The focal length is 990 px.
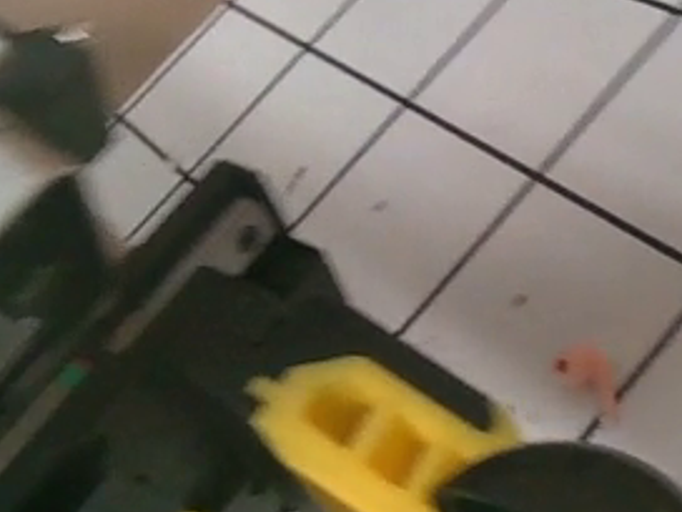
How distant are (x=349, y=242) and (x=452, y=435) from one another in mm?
310

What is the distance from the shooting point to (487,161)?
444mm

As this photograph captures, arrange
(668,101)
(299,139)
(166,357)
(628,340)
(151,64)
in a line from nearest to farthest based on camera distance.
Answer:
(166,357) < (628,340) < (668,101) < (299,139) < (151,64)

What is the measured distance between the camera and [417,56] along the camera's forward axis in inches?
20.19

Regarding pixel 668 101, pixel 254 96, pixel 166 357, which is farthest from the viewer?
pixel 254 96

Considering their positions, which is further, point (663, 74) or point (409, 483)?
point (663, 74)

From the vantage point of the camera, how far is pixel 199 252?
18.7cm

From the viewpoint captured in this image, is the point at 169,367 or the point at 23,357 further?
the point at 169,367

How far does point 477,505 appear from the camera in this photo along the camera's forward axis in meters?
0.14

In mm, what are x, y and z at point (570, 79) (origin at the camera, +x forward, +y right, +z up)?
(443, 105, 81)

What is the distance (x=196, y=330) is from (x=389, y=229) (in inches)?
11.39

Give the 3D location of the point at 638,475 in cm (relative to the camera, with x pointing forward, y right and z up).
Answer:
(13.0, 4.0, -3.0)

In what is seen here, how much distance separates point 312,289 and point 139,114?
460mm

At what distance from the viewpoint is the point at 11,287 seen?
12.5 centimetres

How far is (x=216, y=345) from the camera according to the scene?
170mm

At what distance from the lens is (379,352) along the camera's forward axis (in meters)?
0.17

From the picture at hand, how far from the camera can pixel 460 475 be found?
5.55 inches

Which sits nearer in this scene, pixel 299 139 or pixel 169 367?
pixel 169 367

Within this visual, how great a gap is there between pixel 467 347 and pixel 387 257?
2.73 inches

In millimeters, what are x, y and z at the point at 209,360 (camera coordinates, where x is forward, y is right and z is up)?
(169, -21, -17)

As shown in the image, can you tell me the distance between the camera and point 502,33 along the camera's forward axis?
0.48 meters

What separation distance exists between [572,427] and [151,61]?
418 mm

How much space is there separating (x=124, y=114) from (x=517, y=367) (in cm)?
36.0
